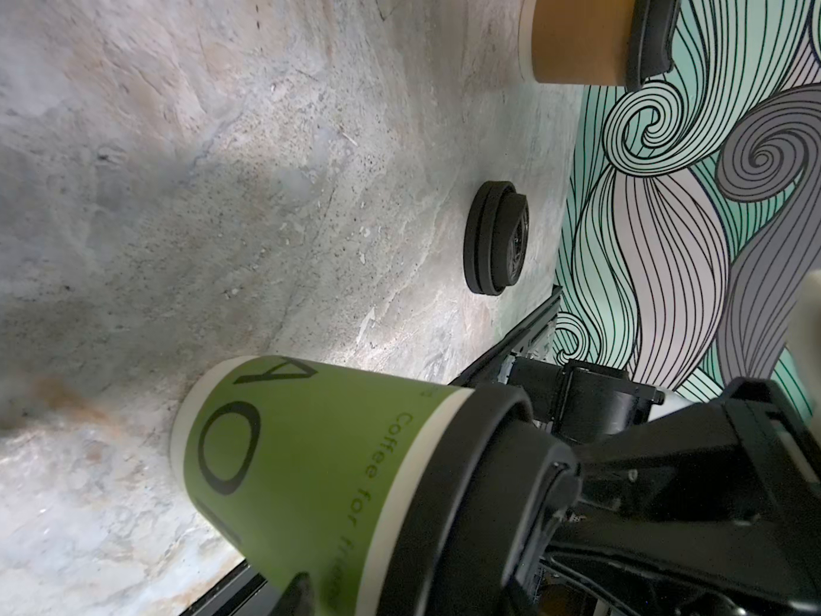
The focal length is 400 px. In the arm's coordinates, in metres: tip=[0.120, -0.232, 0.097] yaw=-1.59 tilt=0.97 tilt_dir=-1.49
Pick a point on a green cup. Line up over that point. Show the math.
Green cup: at (304, 467)
Where the gripper would land: (257, 511)
Gap right in the picture ≈ 0.004 m
Gap up in the picture ≈ 0.019 m
Picture right, in the arm's axes = (cos(yaw), sin(yaw)) = (cos(-1.59), sin(-1.59)) = (-0.019, -1.000)
Picture up, in the arm's axes = (-sin(yaw), cos(yaw)) = (1.000, -0.019)
Move = gap right × picture right + gap up × picture up = 0.004 × (-0.019, -1.000) + 0.019 × (1.000, -0.019) = (0.019, -0.004) m
Goal = tip + move = (0.120, -0.232) + (0.019, -0.004) = (0.139, -0.236) m
Length of the move = √(0.019² + (-0.004)²) = 0.019 m
Lined up to begin with (within 0.02 m)? 0.019 < 0.02, so yes
